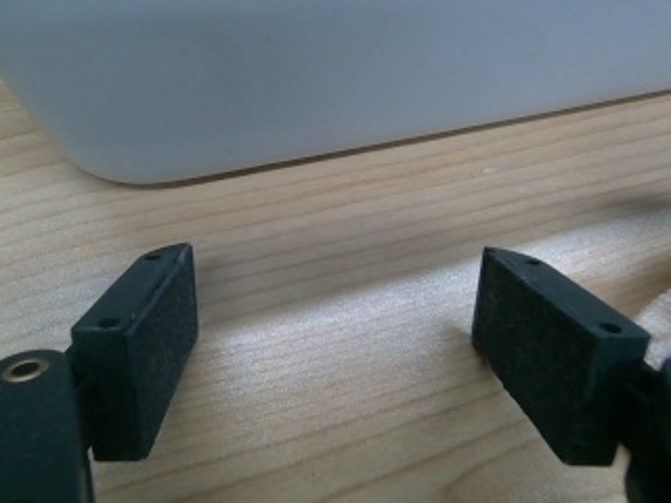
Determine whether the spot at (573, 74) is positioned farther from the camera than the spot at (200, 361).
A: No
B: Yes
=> B
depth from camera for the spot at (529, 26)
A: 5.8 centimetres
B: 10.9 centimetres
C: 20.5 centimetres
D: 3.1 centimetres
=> B
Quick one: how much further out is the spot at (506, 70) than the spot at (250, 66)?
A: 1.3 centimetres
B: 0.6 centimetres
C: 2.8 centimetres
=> C
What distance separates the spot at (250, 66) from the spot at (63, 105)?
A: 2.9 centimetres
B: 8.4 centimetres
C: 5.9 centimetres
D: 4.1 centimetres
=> D
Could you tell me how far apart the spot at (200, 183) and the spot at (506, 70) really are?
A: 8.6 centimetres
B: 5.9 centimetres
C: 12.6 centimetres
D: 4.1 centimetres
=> A
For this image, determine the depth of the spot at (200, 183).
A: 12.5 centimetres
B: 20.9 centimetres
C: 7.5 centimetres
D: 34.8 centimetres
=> A
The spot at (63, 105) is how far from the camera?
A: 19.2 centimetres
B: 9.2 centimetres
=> B
